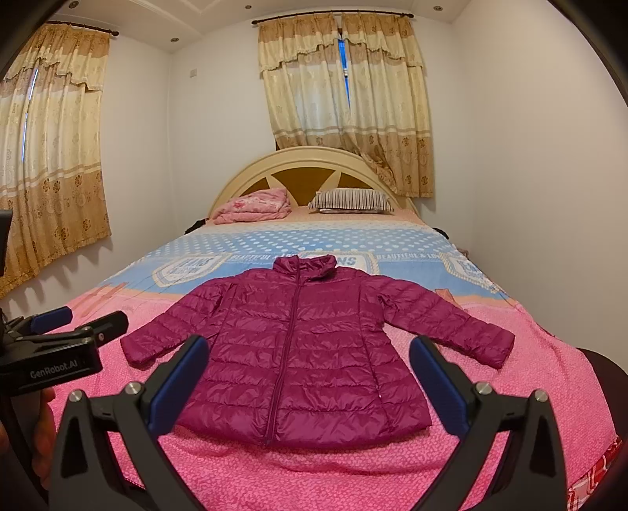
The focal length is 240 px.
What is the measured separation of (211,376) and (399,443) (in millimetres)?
258

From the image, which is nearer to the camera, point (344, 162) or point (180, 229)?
point (344, 162)

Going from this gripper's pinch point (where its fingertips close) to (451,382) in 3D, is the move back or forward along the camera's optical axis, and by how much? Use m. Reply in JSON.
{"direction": "back", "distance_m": 0.048}

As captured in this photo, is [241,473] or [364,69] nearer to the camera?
[241,473]

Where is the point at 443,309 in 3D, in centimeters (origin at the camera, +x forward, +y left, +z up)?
(42.9, -27.2, -8.0)

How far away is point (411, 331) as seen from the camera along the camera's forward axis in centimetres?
39.9

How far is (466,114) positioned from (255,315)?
2.297 meters

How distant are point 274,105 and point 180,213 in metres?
1.440

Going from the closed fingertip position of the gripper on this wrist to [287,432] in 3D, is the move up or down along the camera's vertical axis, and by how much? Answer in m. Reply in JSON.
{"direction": "down", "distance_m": 0.139}

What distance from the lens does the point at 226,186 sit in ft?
6.750

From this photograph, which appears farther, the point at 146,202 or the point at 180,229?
the point at 180,229

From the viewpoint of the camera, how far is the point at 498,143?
3.812 ft

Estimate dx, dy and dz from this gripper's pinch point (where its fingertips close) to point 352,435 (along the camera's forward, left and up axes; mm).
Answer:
(85, -47, -142)

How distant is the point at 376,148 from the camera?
5.745 feet

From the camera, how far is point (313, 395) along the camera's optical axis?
0.869ft

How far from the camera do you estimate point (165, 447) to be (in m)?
0.207

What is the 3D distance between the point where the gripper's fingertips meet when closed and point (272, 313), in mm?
348

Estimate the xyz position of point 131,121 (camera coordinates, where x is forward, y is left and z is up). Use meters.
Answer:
(1.417, 1.567, 1.316)

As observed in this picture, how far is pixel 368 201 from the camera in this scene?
1638 millimetres

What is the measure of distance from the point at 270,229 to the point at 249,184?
0.917 m

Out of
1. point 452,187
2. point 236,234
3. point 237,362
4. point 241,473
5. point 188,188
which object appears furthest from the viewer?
point 188,188

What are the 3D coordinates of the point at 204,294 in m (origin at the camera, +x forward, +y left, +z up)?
(0.552, 0.251, -0.060)

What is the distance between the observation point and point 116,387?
0.993ft

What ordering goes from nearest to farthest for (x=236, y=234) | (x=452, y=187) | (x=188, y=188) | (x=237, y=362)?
(x=237, y=362) < (x=236, y=234) < (x=452, y=187) < (x=188, y=188)

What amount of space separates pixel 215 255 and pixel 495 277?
76.82 inches

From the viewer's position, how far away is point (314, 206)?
5.490ft

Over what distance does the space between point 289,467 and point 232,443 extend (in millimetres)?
72
